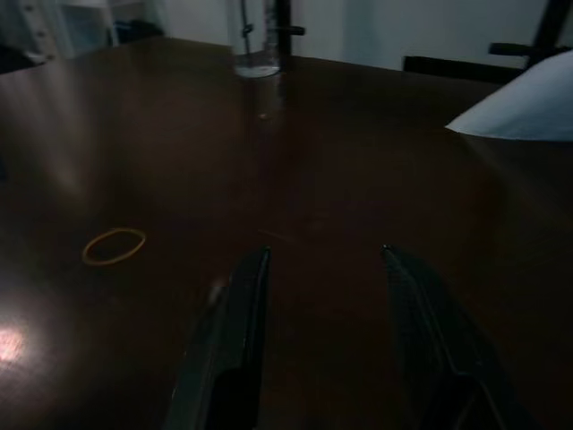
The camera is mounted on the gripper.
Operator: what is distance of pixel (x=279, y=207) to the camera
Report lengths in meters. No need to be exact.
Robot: 0.28
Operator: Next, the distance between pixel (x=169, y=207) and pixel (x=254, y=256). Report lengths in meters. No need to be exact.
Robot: 0.21
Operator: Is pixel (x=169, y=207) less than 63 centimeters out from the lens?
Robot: Yep
